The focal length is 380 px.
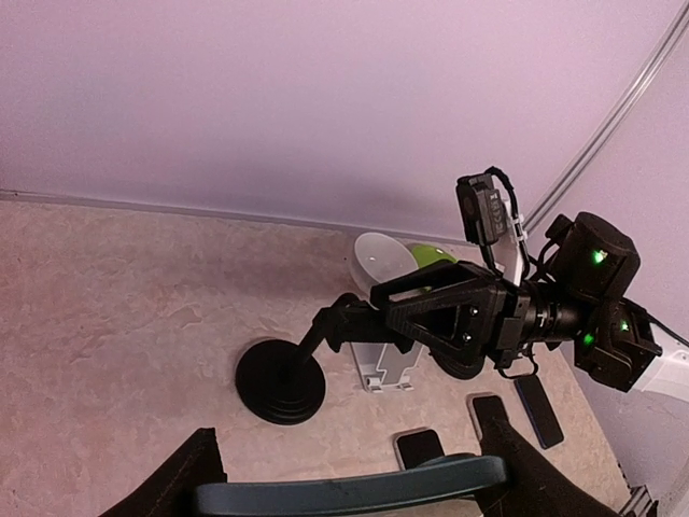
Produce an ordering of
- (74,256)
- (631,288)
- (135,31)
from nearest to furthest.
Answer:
(135,31)
(74,256)
(631,288)

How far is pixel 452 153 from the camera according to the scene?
69.0 centimetres

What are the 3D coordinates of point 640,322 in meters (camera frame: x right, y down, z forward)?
(0.291, 0.063, 0.294)

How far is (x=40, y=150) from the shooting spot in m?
0.425

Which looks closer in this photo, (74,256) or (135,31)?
(135,31)

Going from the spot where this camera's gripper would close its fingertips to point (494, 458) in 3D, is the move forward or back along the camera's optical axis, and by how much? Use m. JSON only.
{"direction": "back", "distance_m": 0.022}

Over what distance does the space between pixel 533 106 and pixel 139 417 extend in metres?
0.815

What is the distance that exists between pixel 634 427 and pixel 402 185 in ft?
2.518

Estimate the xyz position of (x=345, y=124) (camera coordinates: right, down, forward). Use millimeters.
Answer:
(-1, -213, 577)

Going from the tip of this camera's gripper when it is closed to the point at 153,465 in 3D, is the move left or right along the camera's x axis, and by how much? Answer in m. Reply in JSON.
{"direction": "left", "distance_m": 0.198}

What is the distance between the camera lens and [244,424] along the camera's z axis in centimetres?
39.4

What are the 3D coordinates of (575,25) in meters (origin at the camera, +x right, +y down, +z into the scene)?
(0.420, -0.427, 0.514)

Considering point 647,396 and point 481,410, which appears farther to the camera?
point 647,396

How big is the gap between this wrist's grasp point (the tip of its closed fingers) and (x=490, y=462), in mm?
39

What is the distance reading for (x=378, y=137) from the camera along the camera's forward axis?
2.019ft

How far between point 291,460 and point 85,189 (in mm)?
506

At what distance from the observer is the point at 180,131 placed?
49.7 centimetres

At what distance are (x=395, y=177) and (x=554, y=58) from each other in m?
0.392

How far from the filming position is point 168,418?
0.358 m

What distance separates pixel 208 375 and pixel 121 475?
160mm

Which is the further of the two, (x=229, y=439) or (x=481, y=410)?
(x=481, y=410)

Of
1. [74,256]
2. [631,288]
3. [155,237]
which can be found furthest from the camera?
[631,288]

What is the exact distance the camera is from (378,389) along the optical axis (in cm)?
48.5

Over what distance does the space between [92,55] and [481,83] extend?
0.602 meters

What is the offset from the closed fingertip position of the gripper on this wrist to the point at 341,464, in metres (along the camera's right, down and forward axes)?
(-0.006, 0.193, 0.313)

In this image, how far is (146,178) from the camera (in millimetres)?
536

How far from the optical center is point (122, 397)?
34.7cm
